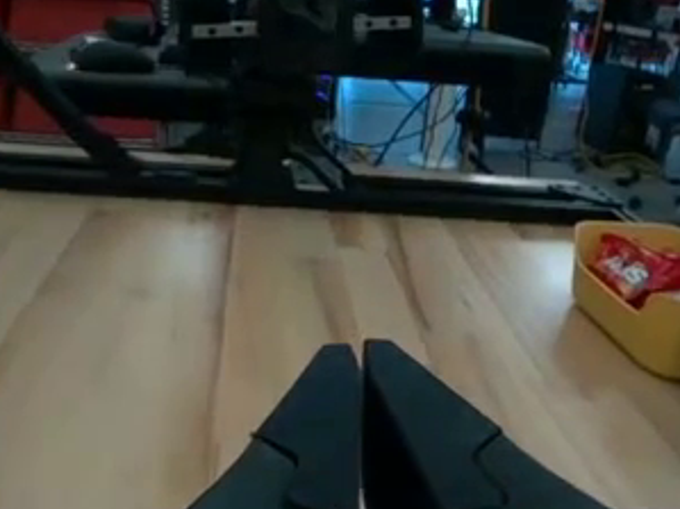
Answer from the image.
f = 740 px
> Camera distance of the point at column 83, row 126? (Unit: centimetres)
~71.2cm
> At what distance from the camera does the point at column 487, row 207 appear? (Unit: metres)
~0.789m
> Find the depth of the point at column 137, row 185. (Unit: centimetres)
~73.4cm
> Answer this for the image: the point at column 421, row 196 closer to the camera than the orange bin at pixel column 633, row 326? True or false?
False
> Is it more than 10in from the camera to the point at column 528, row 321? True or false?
True
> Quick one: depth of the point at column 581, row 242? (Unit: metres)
~0.598m
